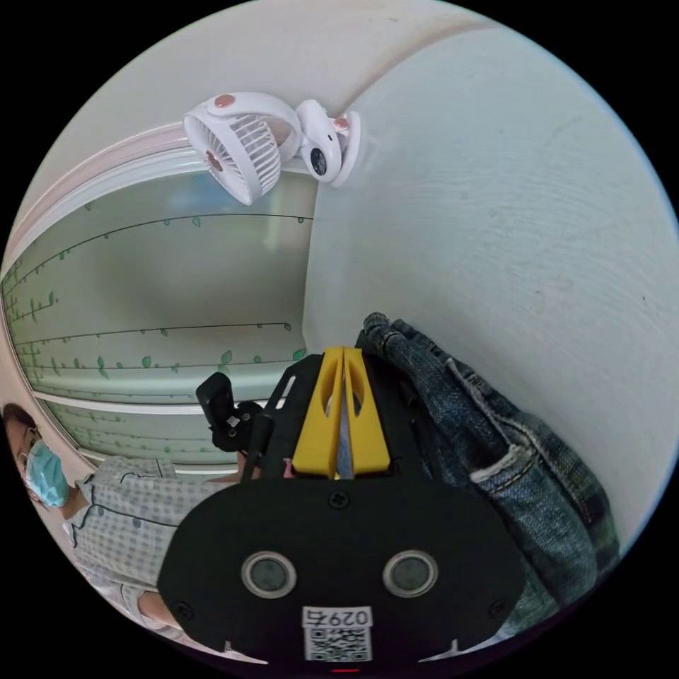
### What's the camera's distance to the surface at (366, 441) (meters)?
roughly 0.066 meters

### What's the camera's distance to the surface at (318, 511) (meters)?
roughly 0.041 meters

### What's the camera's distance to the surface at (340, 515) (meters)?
roughly 0.040 meters

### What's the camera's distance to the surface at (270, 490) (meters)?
roughly 0.045 meters

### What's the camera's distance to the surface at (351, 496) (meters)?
roughly 0.045 meters

